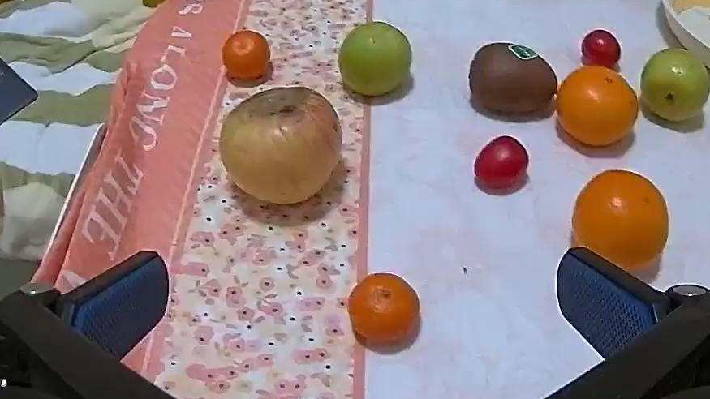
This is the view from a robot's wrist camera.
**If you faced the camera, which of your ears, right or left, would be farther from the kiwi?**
right

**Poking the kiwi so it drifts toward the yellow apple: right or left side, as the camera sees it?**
right

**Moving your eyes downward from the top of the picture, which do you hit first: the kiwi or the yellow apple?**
the kiwi

